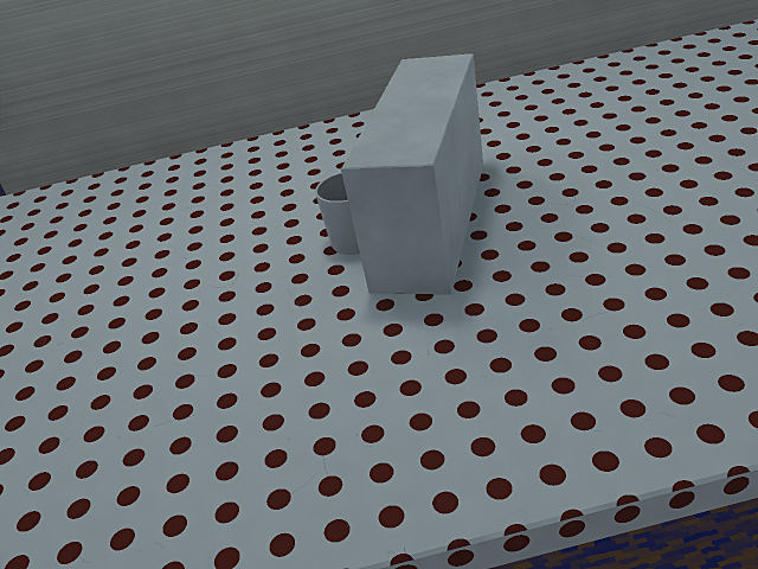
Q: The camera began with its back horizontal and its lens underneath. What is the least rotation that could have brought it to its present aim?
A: About 54 deg.
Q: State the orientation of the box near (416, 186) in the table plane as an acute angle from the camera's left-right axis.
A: About 76 deg.
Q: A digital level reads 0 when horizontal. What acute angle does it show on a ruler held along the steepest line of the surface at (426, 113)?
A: About 0 deg.
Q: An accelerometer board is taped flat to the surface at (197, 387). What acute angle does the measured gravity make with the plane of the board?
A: About 90 deg.
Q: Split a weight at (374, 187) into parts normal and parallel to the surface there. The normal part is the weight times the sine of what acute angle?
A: About 0 deg.
